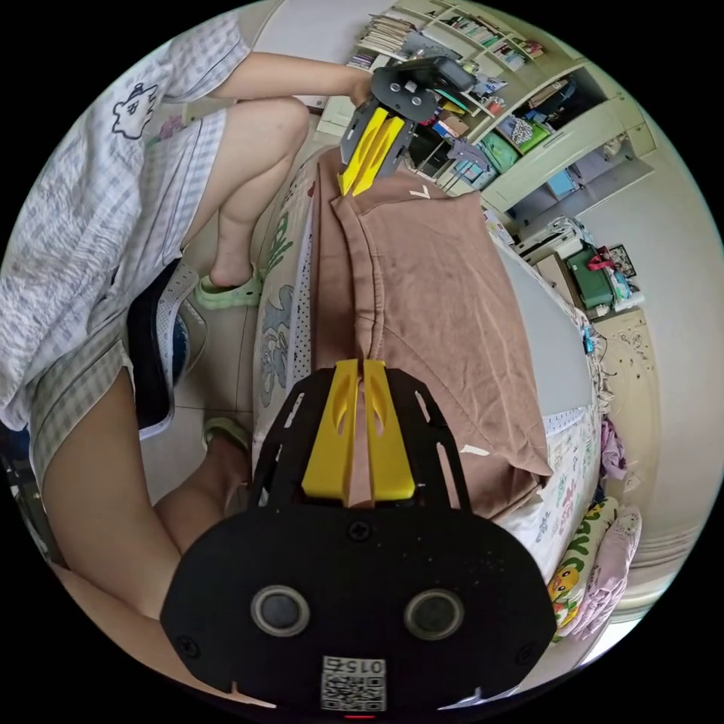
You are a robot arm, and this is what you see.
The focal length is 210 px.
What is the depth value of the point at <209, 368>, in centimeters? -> ~82.6 cm
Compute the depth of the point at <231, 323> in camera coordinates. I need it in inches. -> ~35.6 in
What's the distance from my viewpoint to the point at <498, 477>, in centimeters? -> ~39.0 cm
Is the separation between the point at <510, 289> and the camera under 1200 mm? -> yep
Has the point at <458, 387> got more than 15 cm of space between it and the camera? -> yep
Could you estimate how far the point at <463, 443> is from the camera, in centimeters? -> ~36.5 cm
